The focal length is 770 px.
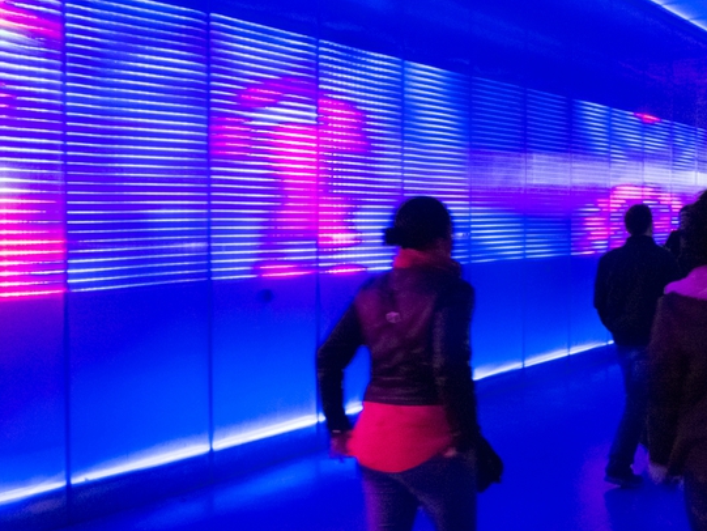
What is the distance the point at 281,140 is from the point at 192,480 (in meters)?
2.39

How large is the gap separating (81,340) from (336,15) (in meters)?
3.16

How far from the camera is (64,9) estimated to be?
4.28 m

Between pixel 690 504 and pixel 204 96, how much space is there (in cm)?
391

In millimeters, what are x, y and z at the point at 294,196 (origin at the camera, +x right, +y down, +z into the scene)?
(-434, -508, 5655)

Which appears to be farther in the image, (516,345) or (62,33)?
(516,345)

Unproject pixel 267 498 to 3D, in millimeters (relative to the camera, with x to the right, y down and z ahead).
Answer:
(-525, 1420, 4720)

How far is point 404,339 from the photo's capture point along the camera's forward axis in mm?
2328

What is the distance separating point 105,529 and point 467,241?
433cm

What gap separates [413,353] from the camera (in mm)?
2319

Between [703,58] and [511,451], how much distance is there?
27.0ft

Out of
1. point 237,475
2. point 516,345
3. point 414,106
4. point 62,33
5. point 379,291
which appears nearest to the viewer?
point 379,291

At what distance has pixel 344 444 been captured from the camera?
8.17ft

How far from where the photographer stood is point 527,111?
8.20 m

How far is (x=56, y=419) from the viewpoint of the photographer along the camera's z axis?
433cm

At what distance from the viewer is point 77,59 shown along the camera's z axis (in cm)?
435

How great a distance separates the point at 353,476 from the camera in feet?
16.8

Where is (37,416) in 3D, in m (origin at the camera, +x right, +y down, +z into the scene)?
(-1.73, 0.82, 4.24)

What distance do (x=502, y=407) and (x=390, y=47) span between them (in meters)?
3.43

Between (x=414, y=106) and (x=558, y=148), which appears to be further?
(x=558, y=148)

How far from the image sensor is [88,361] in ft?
14.7

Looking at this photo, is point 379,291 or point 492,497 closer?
point 379,291

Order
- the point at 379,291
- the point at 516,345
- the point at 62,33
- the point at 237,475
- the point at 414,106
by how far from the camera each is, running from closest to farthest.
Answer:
1. the point at 379,291
2. the point at 62,33
3. the point at 237,475
4. the point at 414,106
5. the point at 516,345
